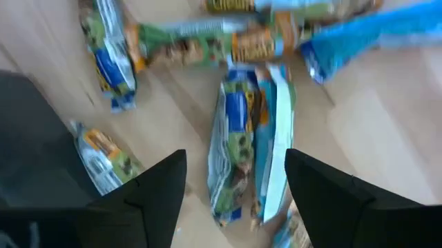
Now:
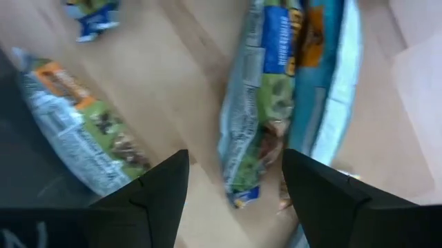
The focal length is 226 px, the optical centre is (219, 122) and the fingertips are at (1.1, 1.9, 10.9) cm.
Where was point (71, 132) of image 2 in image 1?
[105, 174]
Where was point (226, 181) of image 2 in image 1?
[212, 206]
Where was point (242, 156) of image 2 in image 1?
[222, 187]
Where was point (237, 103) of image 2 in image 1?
[217, 150]
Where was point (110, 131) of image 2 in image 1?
[131, 172]
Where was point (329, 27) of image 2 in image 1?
[270, 101]
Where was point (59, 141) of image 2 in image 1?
[98, 181]
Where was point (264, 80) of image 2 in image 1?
[231, 136]
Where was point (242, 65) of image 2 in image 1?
[218, 126]
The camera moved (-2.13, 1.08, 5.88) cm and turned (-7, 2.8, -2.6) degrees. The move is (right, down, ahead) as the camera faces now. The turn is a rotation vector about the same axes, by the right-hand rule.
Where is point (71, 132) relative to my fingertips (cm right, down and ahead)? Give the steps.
In image 1: (105, 174)
Lens distortion: small
With the camera's turn undone = (105, 174) rotated by (7, -2.8, 2.6) degrees = (91, 141)
Shift in x = 91 - 71 = 20 px
Pixels from centre = 91 - 219 = -128 px
Depth = (focal length * move right - pixels from centre * move ahead) / shift = (226 * (-2.13) - (-128) * 5.88) / 20 = (-481.38 - (-752.64)) / 20 = 271.26 / 20 = 13.6 cm
Right of the camera = (x - centre x) * depth / focal length = (71 - 219) * 13.6 / 226 = -8.9 cm
Down from the camera = (y - centre y) * depth / focal length = (132 - 122) * 13.6 / 226 = 0.6 cm
Offset = (right, down, depth) - fingertips = (-8.9, 0.6, 13.6) - (1.1, 1.9, 10.9) = (-10.0, -1.3, 2.7) cm
Would the fingertips close on that exact spot? no
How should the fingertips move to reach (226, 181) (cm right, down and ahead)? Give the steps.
In image 1: (212, 206)
Lens distortion: small
With the camera's turn undone = (212, 206) rotated by (7, -2.8, 2.6) degrees = (198, 175)
Shift in x = 198 - 226 = -28 px
Pixels from centre = 198 - 219 = -21 px
Depth = (focal length * move right - pixels from centre * move ahead) / shift = (226 * (-2.13) - (-21) * 5.88) / (-28) = (-481.38 - (-123.48)) / (-28) = -357.9 / (-28) = 12.8 cm
Right of the camera = (x - centre x) * depth / focal length = (226 - 219) * 12.8 / 226 = 0.4 cm
Down from the camera = (y - centre y) * depth / focal length = (181 - 122) * 12.8 / 226 = 3.3 cm
Offset = (right, down, depth) - fingertips = (0.4, 3.3, 12.8) - (1.1, 1.9, 10.9) = (-0.7, 1.4, 1.9) cm
Would the fingertips close on that exact spot? no
